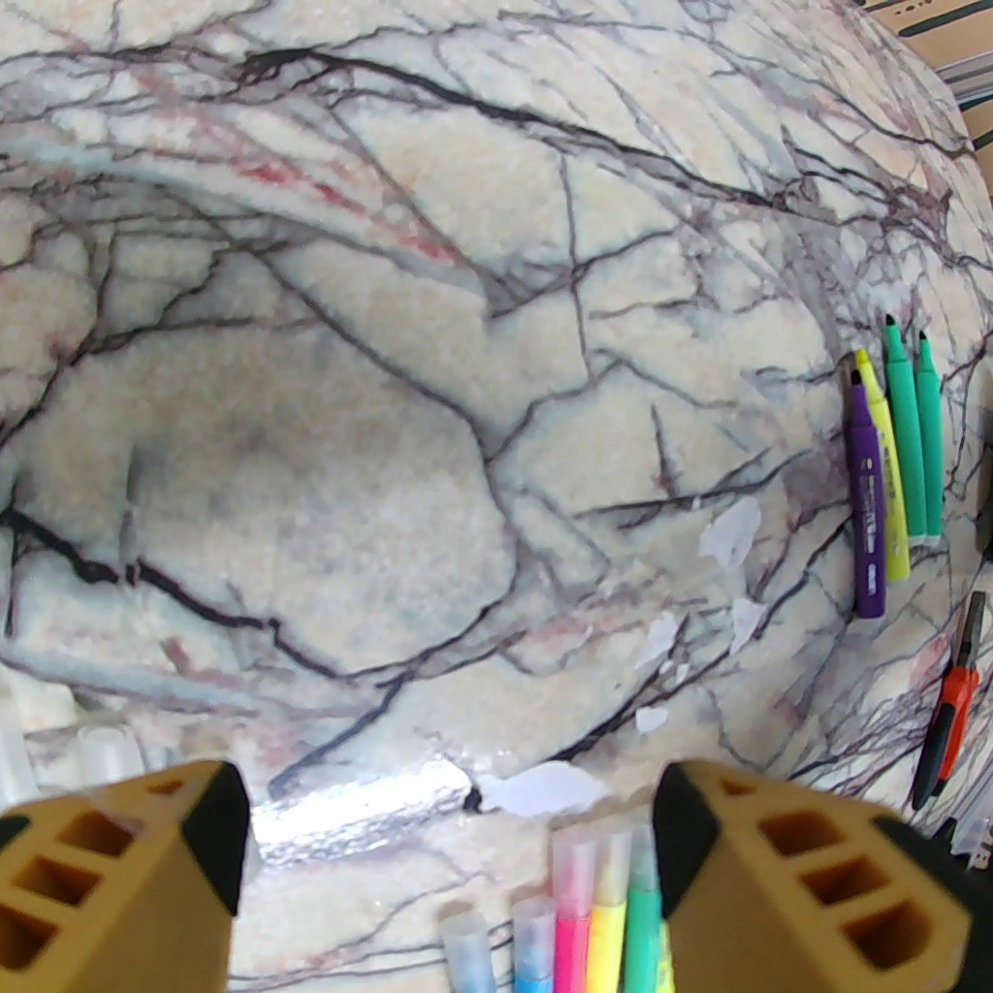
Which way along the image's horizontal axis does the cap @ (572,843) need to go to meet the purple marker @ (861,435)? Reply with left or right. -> right
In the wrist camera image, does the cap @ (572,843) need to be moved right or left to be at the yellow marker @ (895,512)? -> right
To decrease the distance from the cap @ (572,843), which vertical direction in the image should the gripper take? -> down
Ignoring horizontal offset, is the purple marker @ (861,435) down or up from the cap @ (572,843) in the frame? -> up
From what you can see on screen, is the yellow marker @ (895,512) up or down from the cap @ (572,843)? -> up
